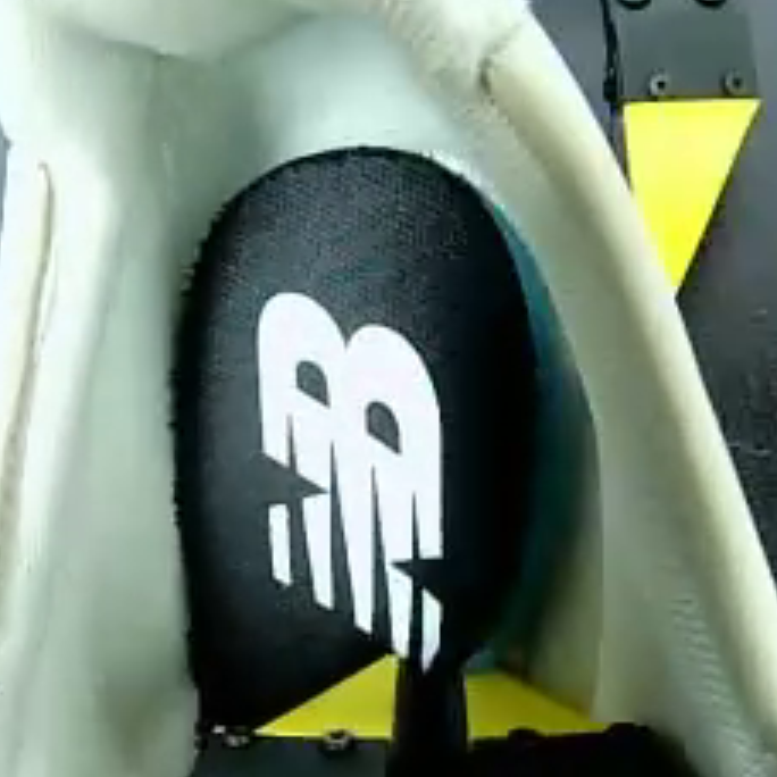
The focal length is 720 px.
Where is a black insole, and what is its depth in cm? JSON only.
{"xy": [352, 349], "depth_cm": 10.0}
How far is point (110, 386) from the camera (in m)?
0.088
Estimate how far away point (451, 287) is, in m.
0.098
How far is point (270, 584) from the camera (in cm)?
10.6
